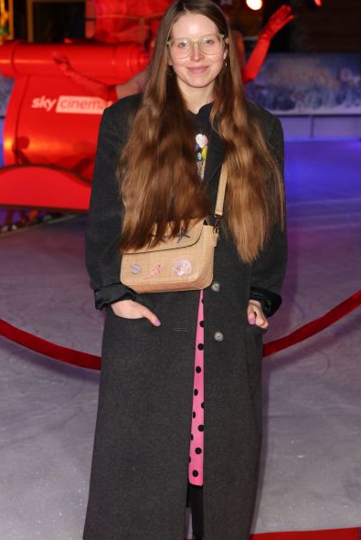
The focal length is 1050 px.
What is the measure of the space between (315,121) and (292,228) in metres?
6.83

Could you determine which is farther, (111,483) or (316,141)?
(316,141)

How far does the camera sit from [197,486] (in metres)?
2.50

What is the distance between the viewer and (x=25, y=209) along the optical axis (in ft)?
24.4

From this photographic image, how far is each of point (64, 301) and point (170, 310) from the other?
3.44 metres

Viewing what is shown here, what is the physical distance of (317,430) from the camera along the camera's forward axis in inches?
154

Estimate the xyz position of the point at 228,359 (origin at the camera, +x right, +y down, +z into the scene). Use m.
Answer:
(0.11, 0.21, 2.41)

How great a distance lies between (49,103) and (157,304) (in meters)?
5.58

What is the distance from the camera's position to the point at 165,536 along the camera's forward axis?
2445 mm

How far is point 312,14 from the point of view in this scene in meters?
18.0

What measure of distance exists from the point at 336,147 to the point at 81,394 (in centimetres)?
949

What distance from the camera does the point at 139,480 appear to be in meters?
2.45

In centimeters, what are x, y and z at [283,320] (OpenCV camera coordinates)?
(53, 26, 540)

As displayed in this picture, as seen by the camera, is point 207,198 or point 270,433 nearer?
point 207,198

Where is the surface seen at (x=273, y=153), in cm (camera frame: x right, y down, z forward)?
(22, -27, 247)

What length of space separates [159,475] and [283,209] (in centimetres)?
69

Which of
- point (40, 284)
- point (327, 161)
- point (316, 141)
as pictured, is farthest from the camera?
point (316, 141)

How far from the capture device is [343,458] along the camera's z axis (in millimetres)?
3643

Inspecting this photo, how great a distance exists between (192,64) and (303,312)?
11.0 feet

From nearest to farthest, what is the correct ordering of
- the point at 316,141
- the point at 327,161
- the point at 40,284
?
the point at 40,284, the point at 327,161, the point at 316,141

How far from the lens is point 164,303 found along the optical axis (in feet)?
7.87

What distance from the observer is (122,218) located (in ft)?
7.93

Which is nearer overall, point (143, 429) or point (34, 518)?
point (143, 429)
